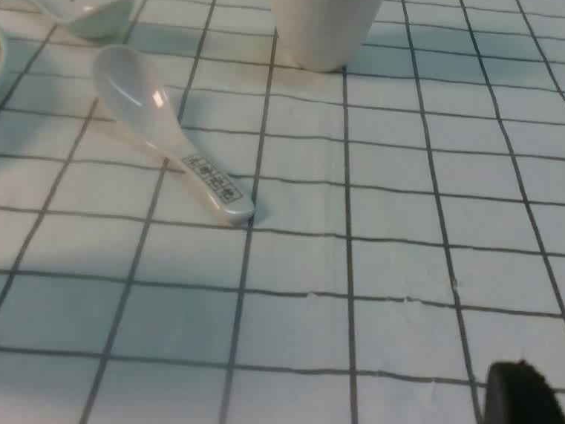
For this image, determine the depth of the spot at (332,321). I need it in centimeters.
Close to 28.5 centimeters.
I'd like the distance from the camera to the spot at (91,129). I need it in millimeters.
It's about 379 millimeters away.
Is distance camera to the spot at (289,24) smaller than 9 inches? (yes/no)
No
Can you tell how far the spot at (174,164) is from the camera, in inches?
Approximately 14.2 inches.
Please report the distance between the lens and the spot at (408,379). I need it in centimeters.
The spot at (408,379) sits about 26.5 centimeters away.
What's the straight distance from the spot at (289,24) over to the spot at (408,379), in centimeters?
About 23.9 centimeters, straight-line.
